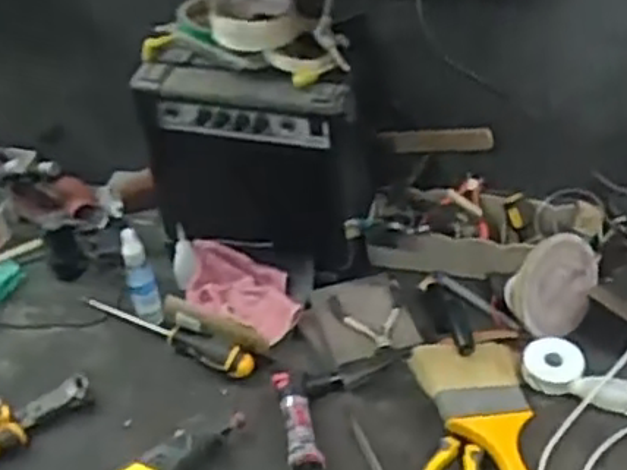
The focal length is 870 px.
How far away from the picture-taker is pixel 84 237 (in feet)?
3.620

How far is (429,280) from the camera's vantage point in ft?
3.427

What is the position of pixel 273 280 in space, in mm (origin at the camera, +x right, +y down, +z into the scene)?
(-47, 54, 1019)

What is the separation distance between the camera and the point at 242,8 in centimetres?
98.8

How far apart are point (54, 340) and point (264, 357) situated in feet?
0.862

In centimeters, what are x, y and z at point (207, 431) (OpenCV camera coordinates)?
(-10.8, 20.0, 87.3)

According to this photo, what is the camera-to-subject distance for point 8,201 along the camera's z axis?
43.44 inches

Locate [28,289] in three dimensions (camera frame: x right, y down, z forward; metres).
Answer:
(-0.352, 0.067, 1.068)

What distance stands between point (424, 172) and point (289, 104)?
0.244m

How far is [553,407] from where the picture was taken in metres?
0.888

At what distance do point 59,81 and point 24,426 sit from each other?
423 mm

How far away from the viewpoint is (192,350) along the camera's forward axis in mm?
968

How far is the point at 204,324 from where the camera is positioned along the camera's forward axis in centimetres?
95.9

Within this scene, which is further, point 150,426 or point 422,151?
point 422,151

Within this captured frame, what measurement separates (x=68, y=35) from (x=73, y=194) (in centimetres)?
21.5

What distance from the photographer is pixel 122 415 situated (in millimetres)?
928

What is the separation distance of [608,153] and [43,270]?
2.276ft

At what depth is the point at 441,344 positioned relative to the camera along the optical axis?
0.923 metres

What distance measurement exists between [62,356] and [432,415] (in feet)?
1.429

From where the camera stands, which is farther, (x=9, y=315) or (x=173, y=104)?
(x=9, y=315)
